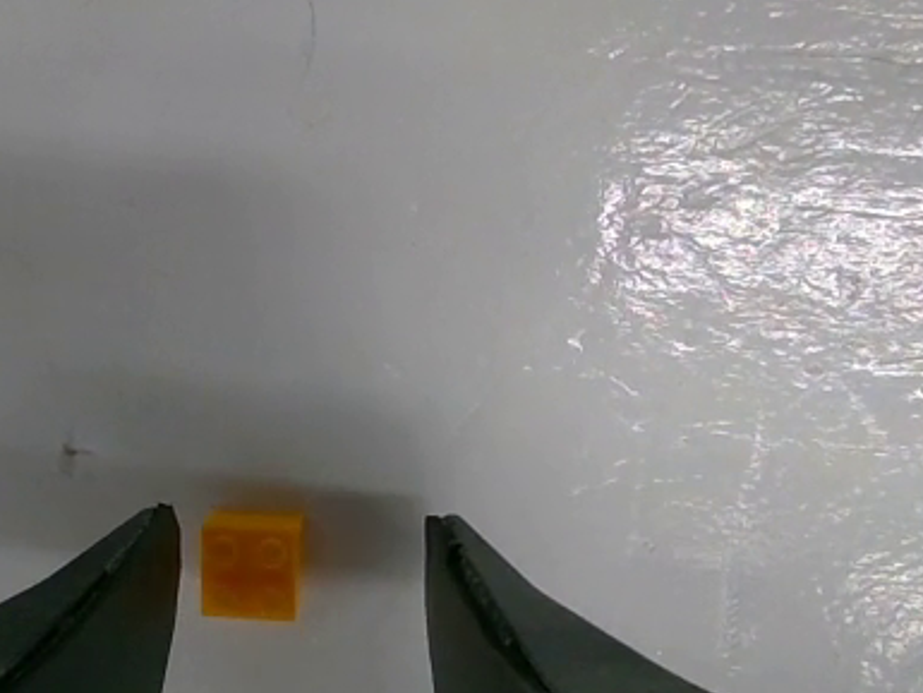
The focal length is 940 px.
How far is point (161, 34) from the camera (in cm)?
15.2
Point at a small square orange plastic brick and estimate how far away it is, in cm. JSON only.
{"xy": [250, 547], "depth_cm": 15.1}
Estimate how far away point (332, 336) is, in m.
0.154
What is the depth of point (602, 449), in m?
0.152
